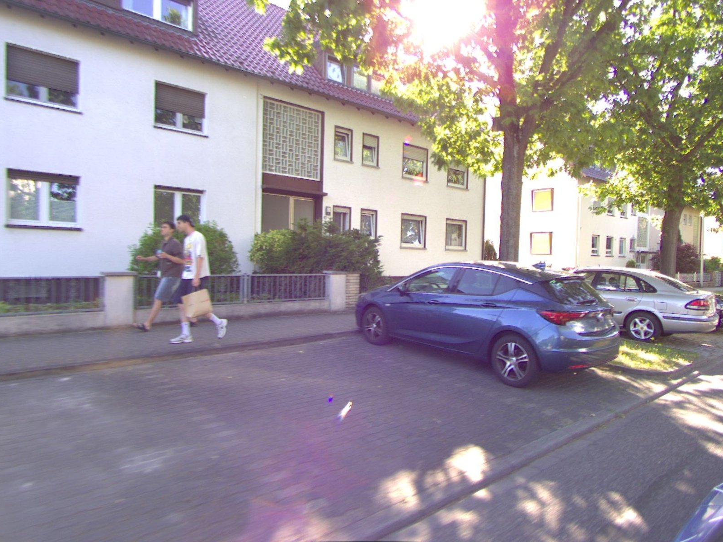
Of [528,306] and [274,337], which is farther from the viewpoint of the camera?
[274,337]

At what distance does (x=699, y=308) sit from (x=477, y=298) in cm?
529

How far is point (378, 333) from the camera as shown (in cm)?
771

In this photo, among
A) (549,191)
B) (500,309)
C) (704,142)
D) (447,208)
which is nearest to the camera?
(500,309)

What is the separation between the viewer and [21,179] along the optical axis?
10834mm

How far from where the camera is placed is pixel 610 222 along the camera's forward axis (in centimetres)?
3052

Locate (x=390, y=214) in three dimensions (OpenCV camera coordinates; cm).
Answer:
(117, -218, 1801)

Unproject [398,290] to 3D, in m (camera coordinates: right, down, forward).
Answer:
(0.60, 0.30, 7.13)

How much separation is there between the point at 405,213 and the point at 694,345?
11.8 meters

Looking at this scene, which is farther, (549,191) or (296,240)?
(549,191)

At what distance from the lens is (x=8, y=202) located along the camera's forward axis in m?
10.7

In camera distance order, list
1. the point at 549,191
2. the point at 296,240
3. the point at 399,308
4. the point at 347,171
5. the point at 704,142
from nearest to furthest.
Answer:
the point at 399,308, the point at 296,240, the point at 704,142, the point at 347,171, the point at 549,191

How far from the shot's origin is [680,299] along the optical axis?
8.41 metres

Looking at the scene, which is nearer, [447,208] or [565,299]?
[565,299]

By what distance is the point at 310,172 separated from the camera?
15.9m

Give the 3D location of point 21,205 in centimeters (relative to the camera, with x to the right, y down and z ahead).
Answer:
(-812, -151, 1085)

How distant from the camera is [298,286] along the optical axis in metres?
12.2

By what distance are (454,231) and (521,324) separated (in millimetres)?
16217

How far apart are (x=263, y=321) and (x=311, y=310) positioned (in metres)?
1.62

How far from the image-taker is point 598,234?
30005 millimetres

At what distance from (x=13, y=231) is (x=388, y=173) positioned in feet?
39.6

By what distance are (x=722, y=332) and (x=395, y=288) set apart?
818cm

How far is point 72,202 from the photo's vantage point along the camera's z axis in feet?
37.6
